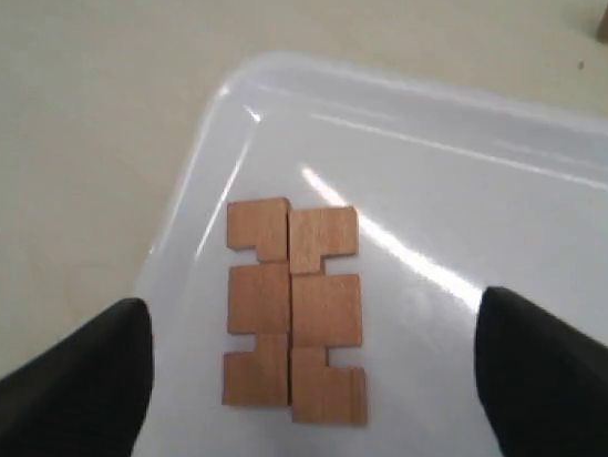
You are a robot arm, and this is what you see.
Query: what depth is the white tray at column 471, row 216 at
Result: 7.7 in.
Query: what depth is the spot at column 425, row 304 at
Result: 7.7 in.
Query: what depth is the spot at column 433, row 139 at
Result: 8.0 in.
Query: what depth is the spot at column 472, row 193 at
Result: 7.8 in.
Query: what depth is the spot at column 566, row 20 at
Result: 7.8 in.
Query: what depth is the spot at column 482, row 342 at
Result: 4.7 in.
